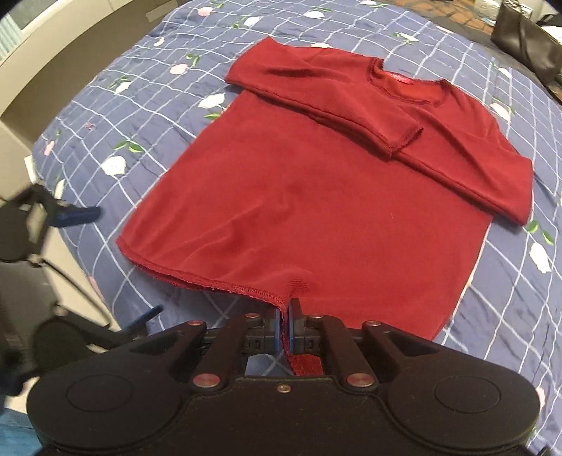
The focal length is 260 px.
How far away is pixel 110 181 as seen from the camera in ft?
1.142

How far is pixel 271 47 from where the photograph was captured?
1.278 ft

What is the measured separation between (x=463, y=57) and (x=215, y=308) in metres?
0.732

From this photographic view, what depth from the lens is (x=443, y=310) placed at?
235 millimetres

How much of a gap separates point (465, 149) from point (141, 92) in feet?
2.019

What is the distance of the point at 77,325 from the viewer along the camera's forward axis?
0.115 metres

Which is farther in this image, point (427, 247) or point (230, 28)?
point (230, 28)

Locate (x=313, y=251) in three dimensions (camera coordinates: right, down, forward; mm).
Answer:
(30, 9, 268)

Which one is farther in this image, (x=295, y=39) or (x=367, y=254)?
(x=295, y=39)

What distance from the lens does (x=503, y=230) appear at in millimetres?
262

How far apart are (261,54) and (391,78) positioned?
236 millimetres

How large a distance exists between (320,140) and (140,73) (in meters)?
0.517

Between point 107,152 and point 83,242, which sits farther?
point 107,152

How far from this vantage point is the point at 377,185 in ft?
0.954

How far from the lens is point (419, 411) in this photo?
0.041m

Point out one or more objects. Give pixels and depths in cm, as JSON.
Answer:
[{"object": "neckline", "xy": [404, 84], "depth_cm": 36.5}, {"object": "blue checked floral quilt", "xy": [116, 115], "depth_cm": 41.2}]

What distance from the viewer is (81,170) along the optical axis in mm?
367

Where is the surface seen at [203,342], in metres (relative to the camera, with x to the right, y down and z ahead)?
(-0.028, 0.035, 0.083)
